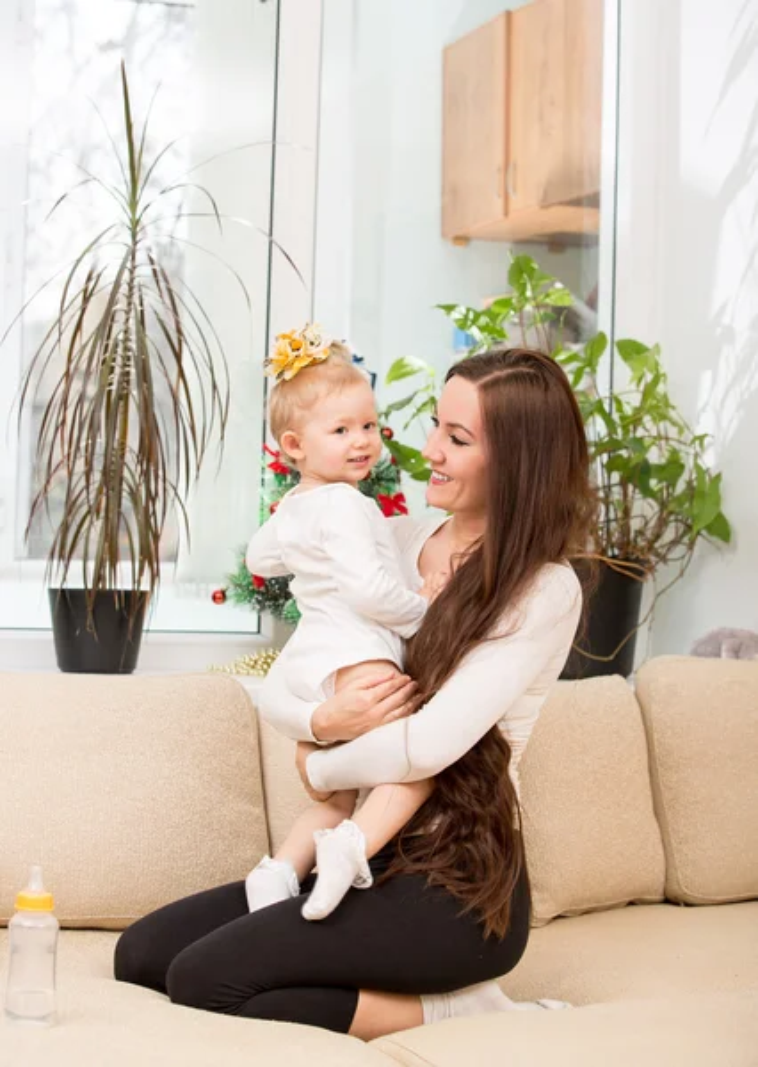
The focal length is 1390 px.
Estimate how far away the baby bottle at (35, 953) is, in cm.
172.1
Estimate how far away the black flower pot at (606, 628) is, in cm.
310.5
